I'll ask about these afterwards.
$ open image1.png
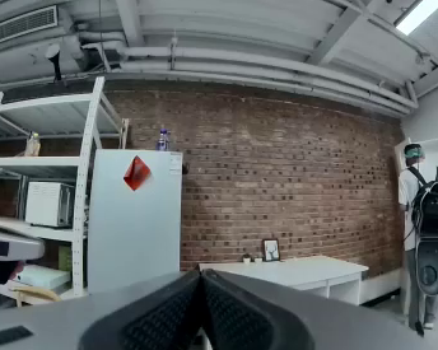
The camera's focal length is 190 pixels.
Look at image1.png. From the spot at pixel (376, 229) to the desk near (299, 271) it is 1.5 meters.
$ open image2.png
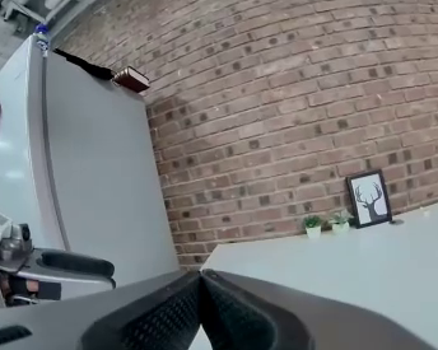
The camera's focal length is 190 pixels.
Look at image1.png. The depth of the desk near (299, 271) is 1.3 meters.
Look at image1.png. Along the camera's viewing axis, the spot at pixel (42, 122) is 1.2 meters out.
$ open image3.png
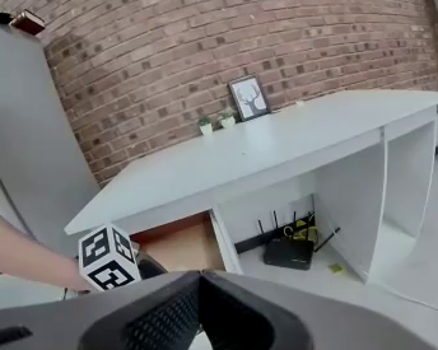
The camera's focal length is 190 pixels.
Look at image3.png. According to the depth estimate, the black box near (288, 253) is 1.0 meters from the camera.
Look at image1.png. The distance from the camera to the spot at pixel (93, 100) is 1.0 meters.
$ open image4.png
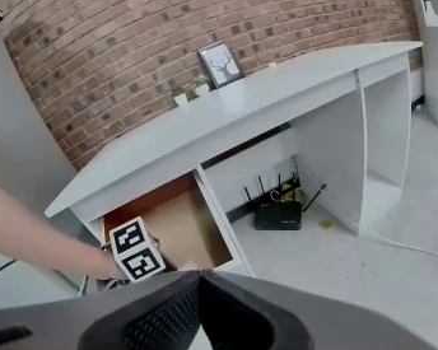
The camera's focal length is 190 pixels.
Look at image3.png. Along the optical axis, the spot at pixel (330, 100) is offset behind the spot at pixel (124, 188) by 0.3 meters.
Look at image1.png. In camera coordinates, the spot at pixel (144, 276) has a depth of 0.9 meters.
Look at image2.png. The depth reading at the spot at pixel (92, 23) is 1.0 meters.
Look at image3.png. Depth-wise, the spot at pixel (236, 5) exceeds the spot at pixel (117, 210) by 0.4 meters.
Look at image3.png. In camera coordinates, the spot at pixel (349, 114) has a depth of 0.5 meters.
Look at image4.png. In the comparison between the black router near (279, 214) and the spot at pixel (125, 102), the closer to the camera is the spot at pixel (125, 102).
